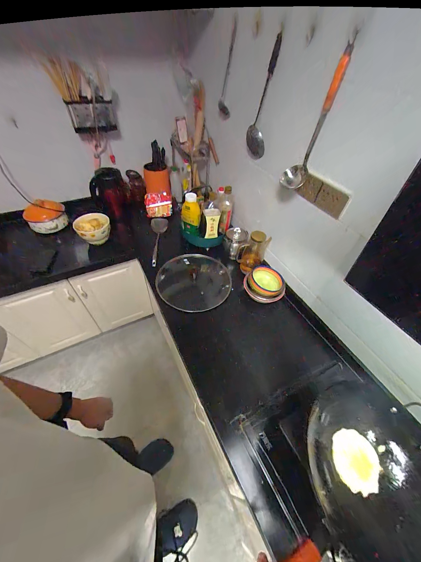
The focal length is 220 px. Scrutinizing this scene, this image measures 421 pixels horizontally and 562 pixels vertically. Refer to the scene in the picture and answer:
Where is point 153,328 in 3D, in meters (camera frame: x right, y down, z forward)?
(-0.418, 0.347, 1.615)

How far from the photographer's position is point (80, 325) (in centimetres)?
138.8

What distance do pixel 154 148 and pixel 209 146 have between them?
35.3 centimetres

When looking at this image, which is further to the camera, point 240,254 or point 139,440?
point 139,440

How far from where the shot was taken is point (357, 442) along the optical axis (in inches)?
21.72

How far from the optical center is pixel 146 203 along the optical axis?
1.315m

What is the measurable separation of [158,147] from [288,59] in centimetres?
78.4

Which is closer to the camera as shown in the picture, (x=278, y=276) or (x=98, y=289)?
(x=278, y=276)

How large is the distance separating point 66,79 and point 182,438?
6.225 ft

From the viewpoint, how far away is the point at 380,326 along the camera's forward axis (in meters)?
0.737

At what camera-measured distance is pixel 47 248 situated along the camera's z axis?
1277 millimetres

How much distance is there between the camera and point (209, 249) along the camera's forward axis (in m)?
1.163

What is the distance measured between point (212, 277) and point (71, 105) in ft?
3.432

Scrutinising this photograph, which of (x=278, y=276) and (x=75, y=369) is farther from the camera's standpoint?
(x=75, y=369)

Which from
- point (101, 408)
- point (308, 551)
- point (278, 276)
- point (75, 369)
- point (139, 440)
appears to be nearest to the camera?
point (308, 551)

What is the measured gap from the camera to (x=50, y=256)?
1.294 m

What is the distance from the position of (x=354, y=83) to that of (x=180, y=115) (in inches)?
30.87

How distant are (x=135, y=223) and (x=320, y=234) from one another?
3.229 ft

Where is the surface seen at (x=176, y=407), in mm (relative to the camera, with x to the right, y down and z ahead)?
(-207, 762, 1325)

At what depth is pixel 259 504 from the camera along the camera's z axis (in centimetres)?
73.9

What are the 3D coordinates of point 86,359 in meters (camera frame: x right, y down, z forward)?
(-0.873, 0.550, 1.546)

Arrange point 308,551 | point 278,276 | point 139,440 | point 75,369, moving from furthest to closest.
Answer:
point 75,369 → point 139,440 → point 278,276 → point 308,551

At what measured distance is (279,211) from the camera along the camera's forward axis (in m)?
1.127
